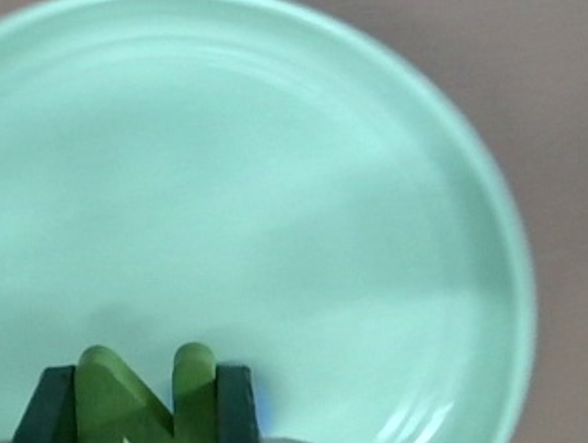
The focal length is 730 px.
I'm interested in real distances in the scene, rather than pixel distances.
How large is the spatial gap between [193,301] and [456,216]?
0.264ft

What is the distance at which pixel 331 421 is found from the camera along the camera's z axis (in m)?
0.24

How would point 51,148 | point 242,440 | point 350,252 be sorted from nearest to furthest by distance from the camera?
point 242,440 → point 51,148 → point 350,252

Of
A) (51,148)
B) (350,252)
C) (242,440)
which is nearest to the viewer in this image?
(242,440)

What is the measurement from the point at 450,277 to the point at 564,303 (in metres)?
0.04

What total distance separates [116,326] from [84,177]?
0.05m

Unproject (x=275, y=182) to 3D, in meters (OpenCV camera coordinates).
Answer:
(-0.006, -0.012, 0.215)

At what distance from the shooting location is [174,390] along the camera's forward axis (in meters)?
0.15

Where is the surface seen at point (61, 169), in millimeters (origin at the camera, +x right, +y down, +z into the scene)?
(-67, -15, 206)

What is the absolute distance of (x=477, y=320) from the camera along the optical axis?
0.22 meters

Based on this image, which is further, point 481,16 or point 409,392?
point 409,392

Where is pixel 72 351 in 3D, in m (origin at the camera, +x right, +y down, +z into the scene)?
(-0.068, 0.040, 0.223)

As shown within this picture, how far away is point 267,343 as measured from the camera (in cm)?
23.0

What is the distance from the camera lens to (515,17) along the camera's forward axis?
21.2 centimetres

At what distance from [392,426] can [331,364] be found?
2.7cm

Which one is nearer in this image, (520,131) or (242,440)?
(242,440)

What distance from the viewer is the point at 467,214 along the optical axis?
0.21m

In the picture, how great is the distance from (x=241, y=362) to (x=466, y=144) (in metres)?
0.10

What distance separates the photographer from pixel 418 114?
0.20m

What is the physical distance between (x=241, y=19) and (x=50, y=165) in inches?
2.76

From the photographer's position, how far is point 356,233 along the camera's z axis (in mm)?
222

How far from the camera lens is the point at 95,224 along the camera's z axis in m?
0.21
